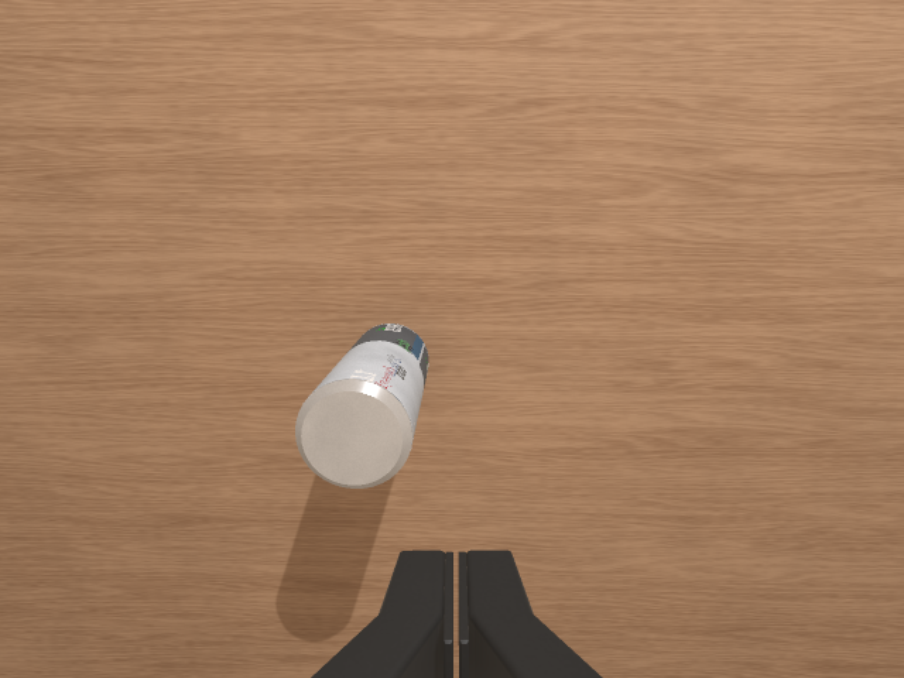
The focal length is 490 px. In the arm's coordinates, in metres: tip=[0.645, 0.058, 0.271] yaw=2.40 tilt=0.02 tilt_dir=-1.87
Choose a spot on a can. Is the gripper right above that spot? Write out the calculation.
Can: at (366, 410)
Going straight down, the gripper lands at: (457, 330)
Offset right in the image: about -0.040 m
Offset up in the image: about -0.007 m
Image right, in the arm's axes = (cos(yaw), sin(yaw)) = (cos(2.40), sin(2.40)) = (-0.737, 0.675)
Image up, in the arm's axes = (-sin(yaw), cos(yaw)) = (-0.675, -0.737)
Move = offset right * image right + offset up * image up = -0.040 * (-0.737, 0.675) + (-0.007) * (-0.675, -0.737) = (0.034, -0.022) m
Target = tip + move = (0.645, 0.058) + (0.034, -0.022) = (0.679, 0.036) m
Distance to move = sqrt(0.034^2 + (-0.022)^2) = 0.040 m
Lined up (within 0.02 m)? 0.040 >= 0.02, so no
